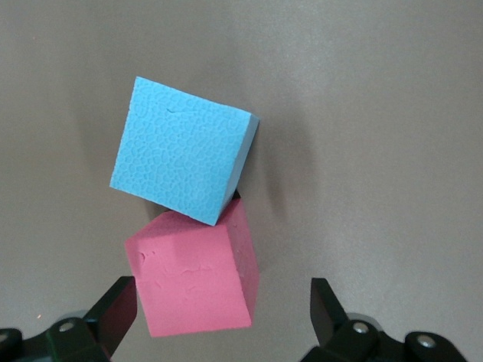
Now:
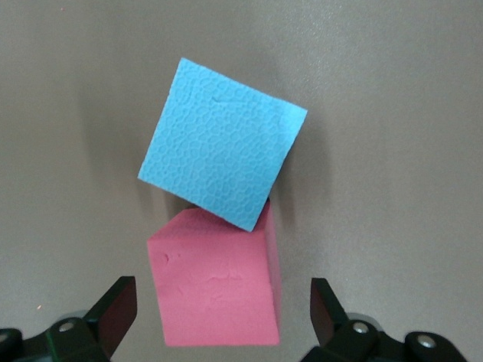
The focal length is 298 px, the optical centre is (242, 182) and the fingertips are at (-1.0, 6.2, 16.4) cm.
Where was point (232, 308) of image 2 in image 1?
[206, 296]
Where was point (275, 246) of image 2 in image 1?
[246, 237]
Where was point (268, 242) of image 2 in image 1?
[234, 234]
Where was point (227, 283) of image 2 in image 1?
[199, 274]
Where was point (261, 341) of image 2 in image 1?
[235, 325]
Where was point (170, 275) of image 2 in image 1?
[147, 272]
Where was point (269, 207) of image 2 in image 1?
[239, 201]
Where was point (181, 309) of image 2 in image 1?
[160, 302]
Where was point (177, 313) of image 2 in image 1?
[157, 305]
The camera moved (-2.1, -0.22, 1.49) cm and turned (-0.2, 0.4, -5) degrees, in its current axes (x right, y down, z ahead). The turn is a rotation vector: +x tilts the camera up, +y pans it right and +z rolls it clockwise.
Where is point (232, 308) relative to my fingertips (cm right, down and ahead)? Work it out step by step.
Match in image 1: (206, 296)
Lens distortion: small
Corrected for the turn = (206, 296) rotated by (0.2, -0.4, 5) degrees = (194, 291)
Parallax in x = 194 - 232 = -38 px
Pixels from centre = 194 - 242 = -48 px
Depth = (focal length · move right - pixels from centre · move ahead) / parallax = (298 · (-2.1) - (-48) · 1.49) / (-38) = (-625.8 - (-71.52)) / (-38) = -554.28 / (-38) = 14.6 cm
Right of the camera = (x - centre x) · depth / focal length = (232 - 242) · 14.6 / 298 = -0.5 cm
Down from the camera = (y - centre y) · depth / focal length = (308 - 182) · 14.6 / 298 = 6.2 cm
Offset = (right, down, depth) - fingertips = (-0.5, 6.2, 14.6) - (-1.0, 6.2, 16.4) = (0.5, 0.0, -1.8) cm
Would closing now pinch that exact spot? yes
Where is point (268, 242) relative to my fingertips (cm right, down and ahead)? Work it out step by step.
Match in image 1: (234, 234)
Lens distortion: small
Corrected for the turn = (234, 234) rotated by (0.2, -0.4, 5) degrees = (227, 232)
Parallax in x = 227 - 268 = -41 px
Pixels from centre = 227 - 242 = -15 px
Depth = (focal length · move right - pixels from centre · move ahead) / parallax = (298 · (-2.1) - (-15) · 1.49) / (-41) = (-625.8 - (-22.35)) / (-41) = -603.45 / (-41) = 14.7 cm
Right of the camera = (x - centre x) · depth / focal length = (268 - 242) · 14.7 / 298 = 1.3 cm
Down from the camera = (y - centre y) · depth / focal length = (242 - 182) · 14.7 / 298 = 3.0 cm
Offset = (right, down, depth) - fingertips = (1.3, 3.0, 14.7) - (-1.0, 6.2, 16.4) = (2.3, -3.2, -1.7) cm
Would closing now pinch that exact spot? no
